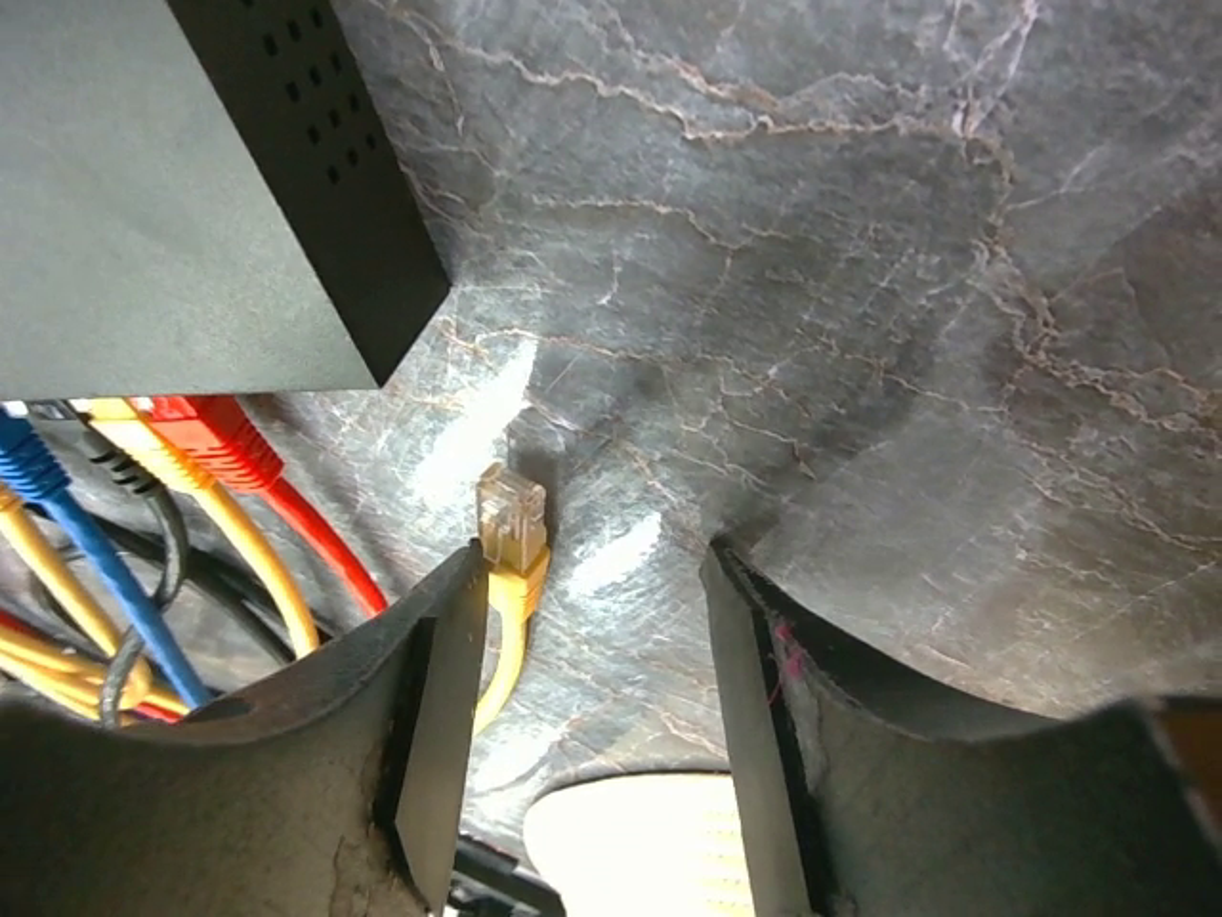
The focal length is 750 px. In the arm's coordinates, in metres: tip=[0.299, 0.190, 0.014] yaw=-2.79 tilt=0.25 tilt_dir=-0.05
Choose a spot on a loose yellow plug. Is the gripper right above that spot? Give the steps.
Loose yellow plug: at (508, 520)
Spot straight below the gripper: (605, 538)
Error right in the image ≈ -0.019 m
Error up in the image ≈ 0.007 m
Image right, in the arm's axes = (cos(yaw), sin(yaw)) = (cos(-2.79), sin(-2.79)) = (-0.939, -0.344)
Image up, in the arm's axes = (-sin(yaw), cos(yaw)) = (0.344, -0.939)
Move = error right × image right + error up × image up = -0.019 × (-0.939, -0.344) + 0.007 × (0.344, -0.939) = (0.020, 0.000) m
Goal = tip + move = (0.299, 0.190) + (0.020, 0.000) = (0.319, 0.190) m
Distance to move = √(0.020² + 0.000²) = 0.02000 m
Lined up (within 0.02 m)? 0.02000 ≥ 0.02, so no
